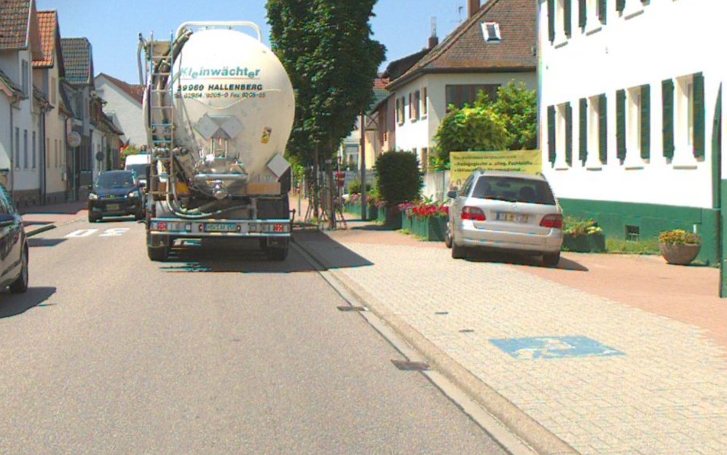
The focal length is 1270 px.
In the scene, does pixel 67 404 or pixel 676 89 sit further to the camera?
pixel 676 89

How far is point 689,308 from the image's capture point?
1364cm

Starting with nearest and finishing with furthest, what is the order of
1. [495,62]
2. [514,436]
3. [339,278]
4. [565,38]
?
[514,436]
[339,278]
[565,38]
[495,62]

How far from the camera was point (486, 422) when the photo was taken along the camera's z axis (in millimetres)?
8301

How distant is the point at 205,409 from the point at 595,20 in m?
26.0

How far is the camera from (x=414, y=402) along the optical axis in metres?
8.85

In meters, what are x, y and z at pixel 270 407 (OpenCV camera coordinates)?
(-0.63, 1.16, 8.57)

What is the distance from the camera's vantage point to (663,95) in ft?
90.3

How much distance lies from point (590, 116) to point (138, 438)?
88.2 feet

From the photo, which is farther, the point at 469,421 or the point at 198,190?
the point at 198,190

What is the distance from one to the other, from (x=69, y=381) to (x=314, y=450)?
9.59 feet

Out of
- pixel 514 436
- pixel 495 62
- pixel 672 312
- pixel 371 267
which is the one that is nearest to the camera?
pixel 514 436

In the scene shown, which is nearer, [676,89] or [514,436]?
[514,436]

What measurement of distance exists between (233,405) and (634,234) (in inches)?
874

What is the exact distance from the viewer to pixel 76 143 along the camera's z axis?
66478 mm

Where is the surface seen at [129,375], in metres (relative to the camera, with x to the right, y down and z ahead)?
(-1.82, 1.10, 9.80)

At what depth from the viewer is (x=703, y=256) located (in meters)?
24.0

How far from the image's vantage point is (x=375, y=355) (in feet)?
36.8

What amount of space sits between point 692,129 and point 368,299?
41.1ft

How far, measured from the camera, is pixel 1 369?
1004cm

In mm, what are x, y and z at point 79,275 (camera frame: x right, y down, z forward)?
(-4405, 723, 19386)

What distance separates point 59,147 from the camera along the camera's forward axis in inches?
2507

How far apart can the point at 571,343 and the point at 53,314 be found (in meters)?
5.92
